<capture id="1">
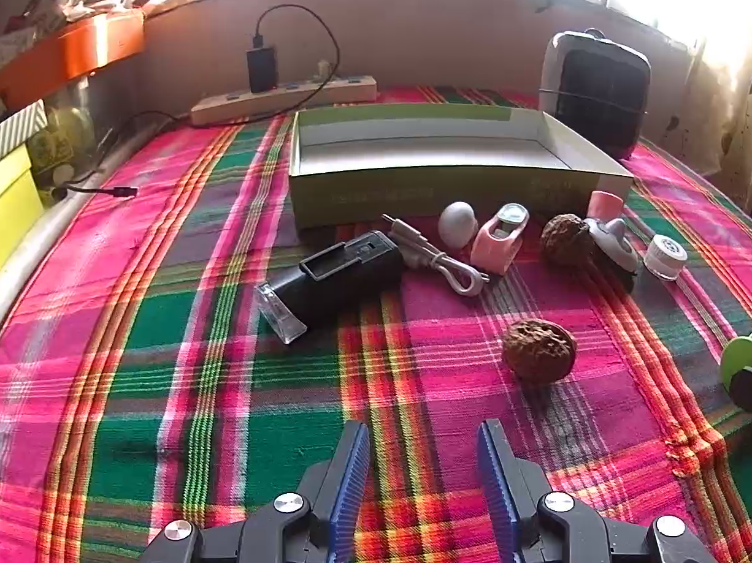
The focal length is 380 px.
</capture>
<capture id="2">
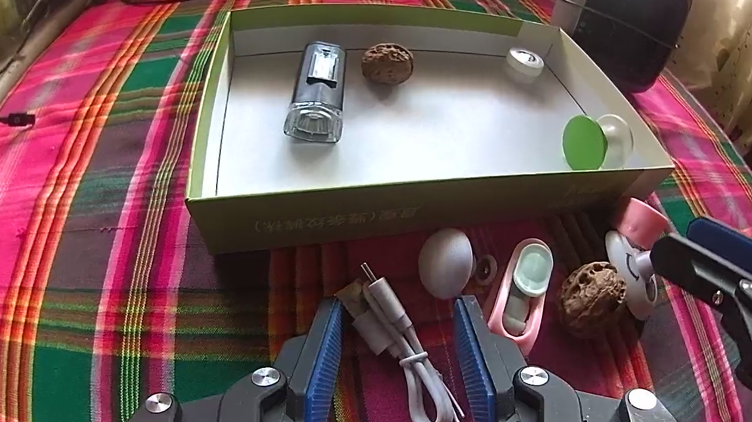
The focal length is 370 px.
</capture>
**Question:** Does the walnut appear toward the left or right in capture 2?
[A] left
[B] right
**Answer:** [B] right

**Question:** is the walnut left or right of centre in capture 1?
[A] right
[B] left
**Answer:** [A] right

